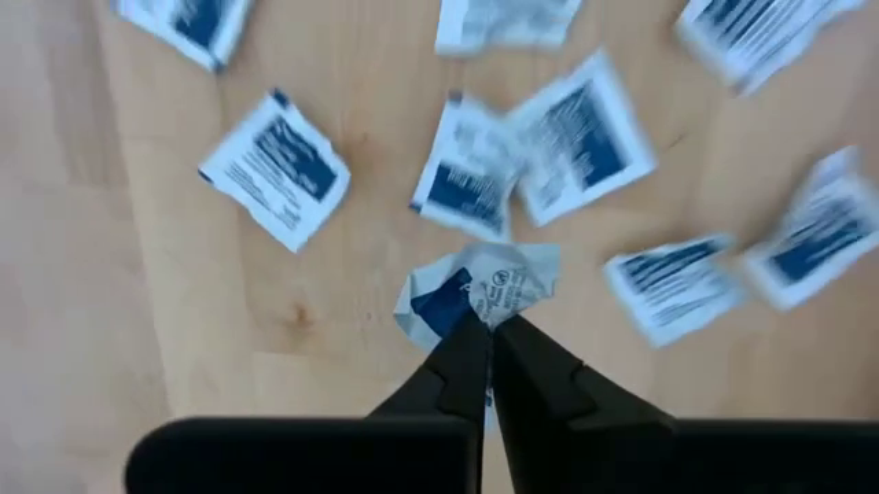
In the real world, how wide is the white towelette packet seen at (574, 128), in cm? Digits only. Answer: 4.1
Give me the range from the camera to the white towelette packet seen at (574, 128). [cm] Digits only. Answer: 16.7
